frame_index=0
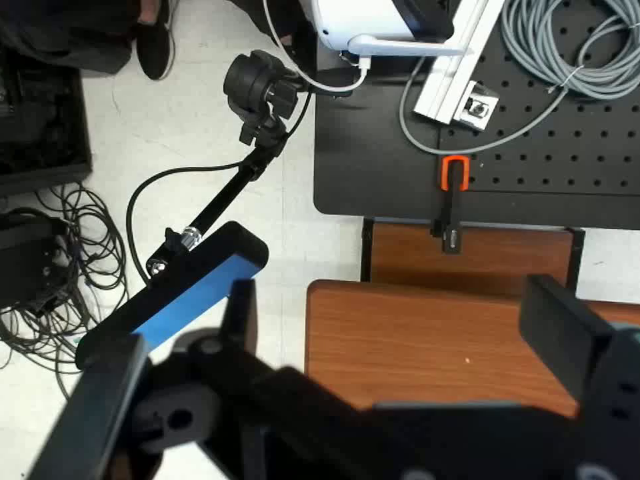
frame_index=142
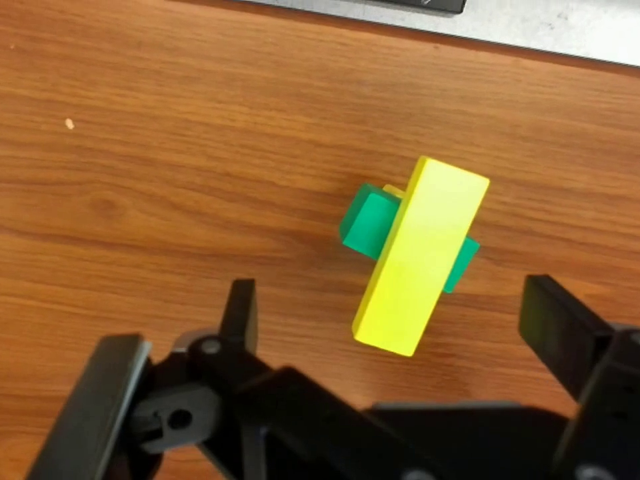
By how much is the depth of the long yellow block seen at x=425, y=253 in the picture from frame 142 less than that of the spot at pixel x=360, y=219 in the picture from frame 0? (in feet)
3.9 ft
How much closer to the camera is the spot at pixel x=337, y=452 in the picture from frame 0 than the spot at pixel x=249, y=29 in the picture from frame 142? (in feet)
0.6 ft
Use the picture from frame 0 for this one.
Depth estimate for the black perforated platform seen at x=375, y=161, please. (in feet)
1.9 ft
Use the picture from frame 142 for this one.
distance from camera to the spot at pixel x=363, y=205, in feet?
0.8 ft
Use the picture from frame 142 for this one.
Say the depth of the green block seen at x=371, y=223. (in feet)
0.8 ft
